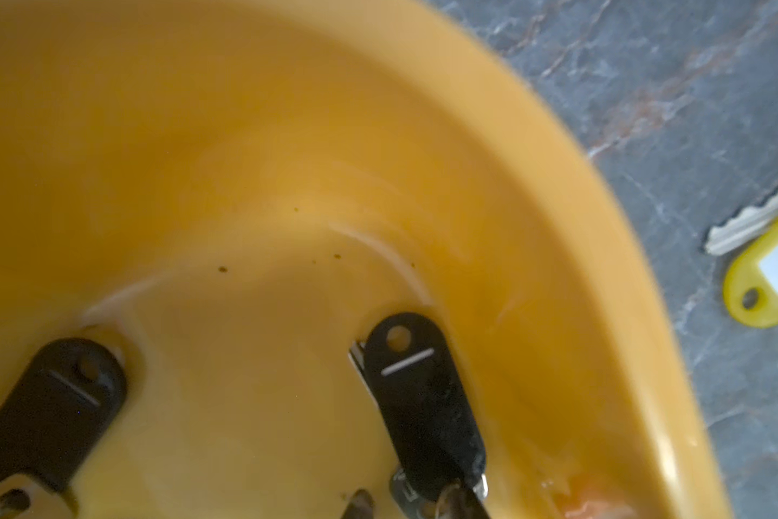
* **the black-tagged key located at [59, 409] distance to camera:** 9 centimetres.
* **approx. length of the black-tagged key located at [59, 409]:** 4 centimetres.
